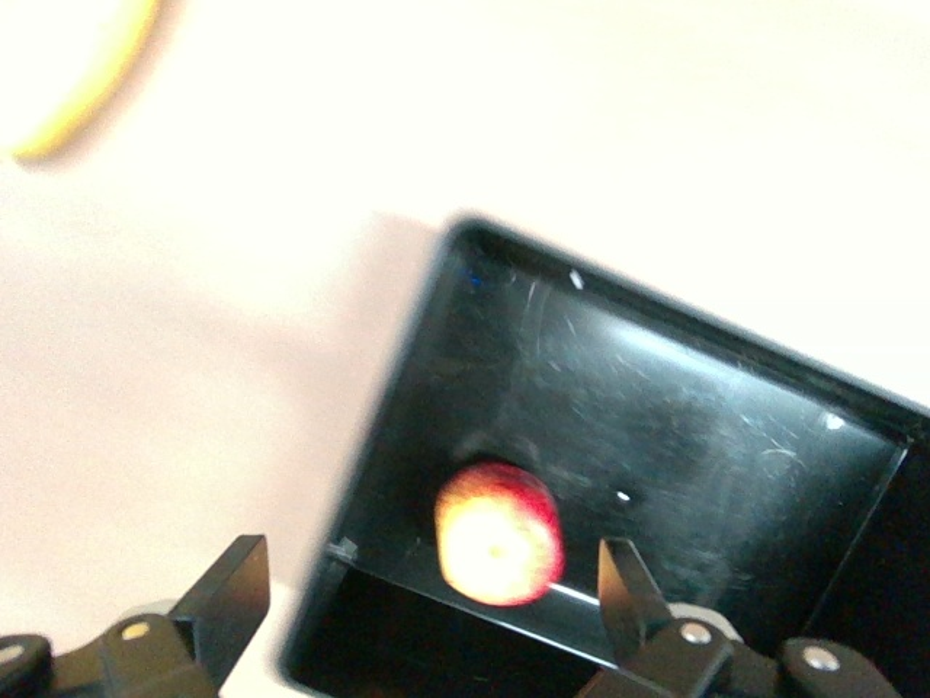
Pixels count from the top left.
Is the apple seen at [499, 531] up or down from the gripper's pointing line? It's down.
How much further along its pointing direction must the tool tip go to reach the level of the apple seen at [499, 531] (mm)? That'd be 125 mm.
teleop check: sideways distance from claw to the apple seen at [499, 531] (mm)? Roughly 25 mm right.
